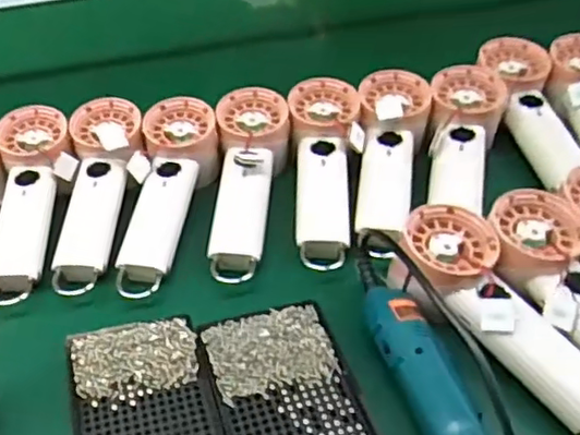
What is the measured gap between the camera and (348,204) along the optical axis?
558 millimetres

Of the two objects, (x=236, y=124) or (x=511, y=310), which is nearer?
(x=511, y=310)

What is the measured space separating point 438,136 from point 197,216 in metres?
0.22

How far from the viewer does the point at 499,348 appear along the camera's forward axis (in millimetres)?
454

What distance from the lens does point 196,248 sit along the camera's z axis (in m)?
0.53

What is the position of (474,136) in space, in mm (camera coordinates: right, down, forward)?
(156, -69, 599)

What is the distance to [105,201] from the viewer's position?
1.764 feet

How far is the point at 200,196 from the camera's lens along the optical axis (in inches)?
22.82

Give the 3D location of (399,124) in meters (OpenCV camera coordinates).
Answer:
(0.092, -0.079, 0.594)

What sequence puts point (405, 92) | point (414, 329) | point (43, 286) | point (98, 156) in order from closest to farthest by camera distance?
1. point (414, 329)
2. point (43, 286)
3. point (98, 156)
4. point (405, 92)

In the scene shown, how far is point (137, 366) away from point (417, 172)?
30.3 cm

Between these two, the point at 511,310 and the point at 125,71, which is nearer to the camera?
the point at 511,310

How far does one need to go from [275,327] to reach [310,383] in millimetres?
44

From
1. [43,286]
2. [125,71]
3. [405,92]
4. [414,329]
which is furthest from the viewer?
[125,71]

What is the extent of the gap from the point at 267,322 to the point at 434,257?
123 millimetres

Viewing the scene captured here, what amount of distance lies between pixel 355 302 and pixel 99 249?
0.20m

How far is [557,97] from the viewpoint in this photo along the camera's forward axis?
662 millimetres

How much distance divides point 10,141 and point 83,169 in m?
0.07

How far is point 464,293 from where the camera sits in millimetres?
459

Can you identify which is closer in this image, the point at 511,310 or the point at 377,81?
the point at 511,310

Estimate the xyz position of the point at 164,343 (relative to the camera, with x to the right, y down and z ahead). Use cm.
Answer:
(-8.4, 8.5, 44.1)

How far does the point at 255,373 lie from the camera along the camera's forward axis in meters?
0.43

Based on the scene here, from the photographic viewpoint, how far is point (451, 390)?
0.42 meters
